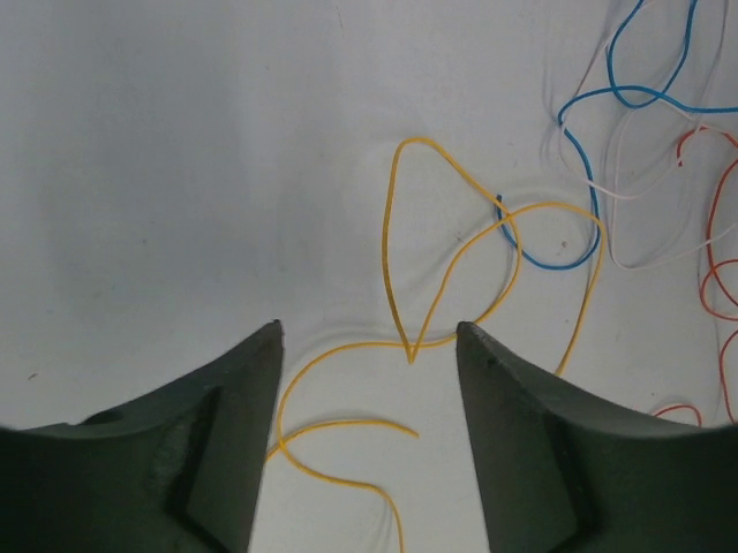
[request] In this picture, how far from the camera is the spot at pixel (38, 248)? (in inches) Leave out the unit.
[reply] 6
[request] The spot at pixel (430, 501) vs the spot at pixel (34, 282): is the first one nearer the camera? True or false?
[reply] false
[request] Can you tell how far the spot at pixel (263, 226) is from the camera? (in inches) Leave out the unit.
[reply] 7
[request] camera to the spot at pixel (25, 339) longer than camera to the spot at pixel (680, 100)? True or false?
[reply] false
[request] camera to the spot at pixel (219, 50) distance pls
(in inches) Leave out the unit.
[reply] 7
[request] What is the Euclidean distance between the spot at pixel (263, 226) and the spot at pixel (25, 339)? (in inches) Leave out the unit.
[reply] 4
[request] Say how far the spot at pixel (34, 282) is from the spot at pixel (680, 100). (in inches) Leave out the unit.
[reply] 13
